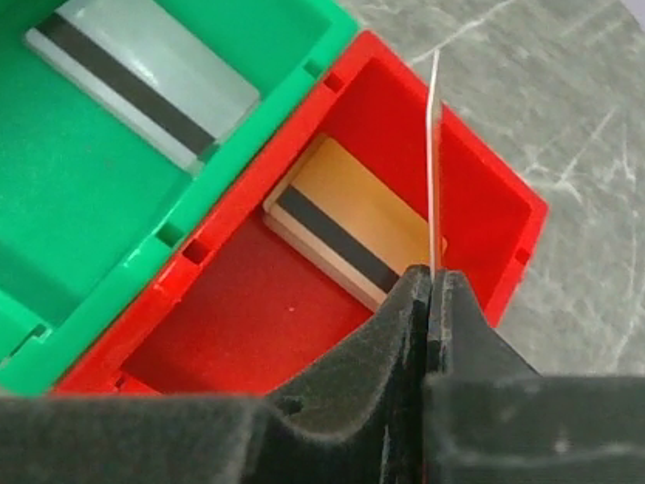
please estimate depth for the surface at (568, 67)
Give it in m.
0.456 m.
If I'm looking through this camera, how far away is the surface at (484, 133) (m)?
0.406 m.
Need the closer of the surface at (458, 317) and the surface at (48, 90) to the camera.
The surface at (458, 317).
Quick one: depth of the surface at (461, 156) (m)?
0.299 m.
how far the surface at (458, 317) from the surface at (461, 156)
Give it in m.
0.203 m.
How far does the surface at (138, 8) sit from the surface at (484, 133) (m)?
0.205 m.
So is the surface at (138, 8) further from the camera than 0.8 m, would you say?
No.
